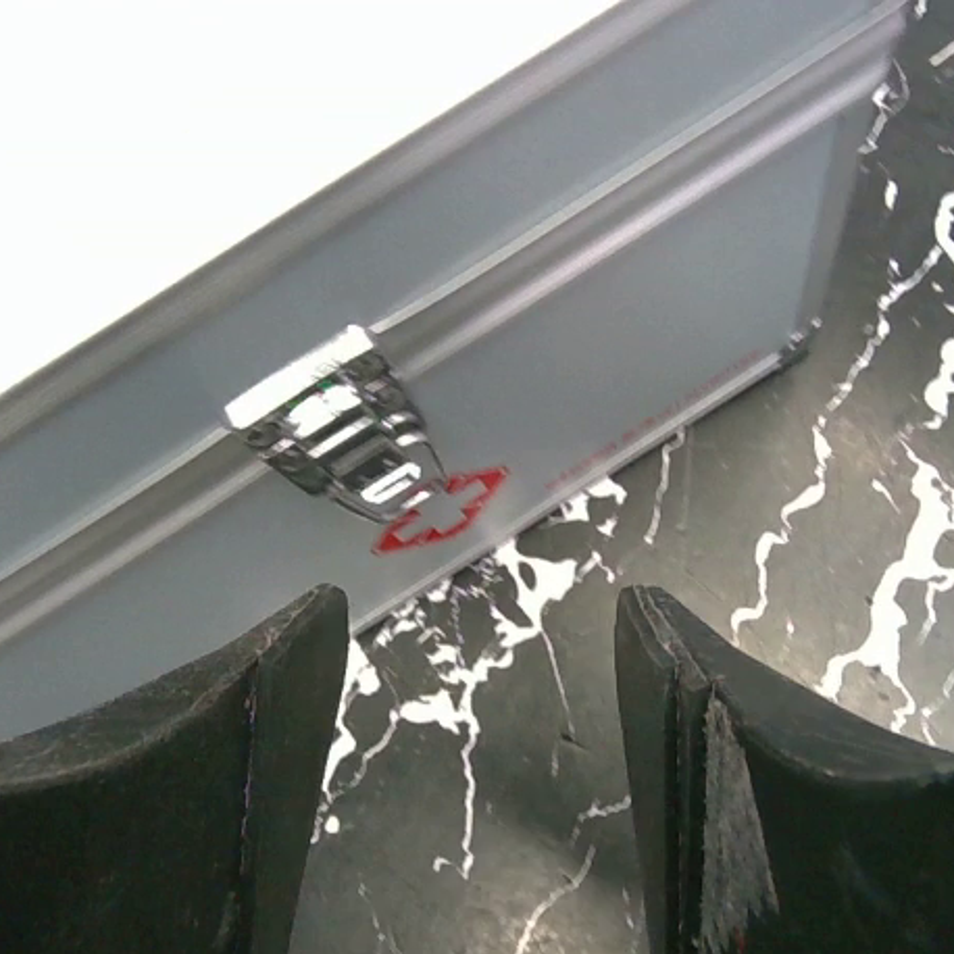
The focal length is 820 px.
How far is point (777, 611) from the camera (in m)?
0.236
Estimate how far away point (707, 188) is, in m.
0.158
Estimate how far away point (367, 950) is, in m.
0.230
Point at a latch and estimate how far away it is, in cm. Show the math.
Location: (336, 421)
Opposite edges: (286, 478), (409, 396)
Size in pixels = √((409 - 286)² + (478 - 396)²) = 148 px
Actual size ≈ 2.7 cm
Distance from the camera = focal length · actual size / size in pixels = 820 · 2.7 / 148 = 15.0 cm
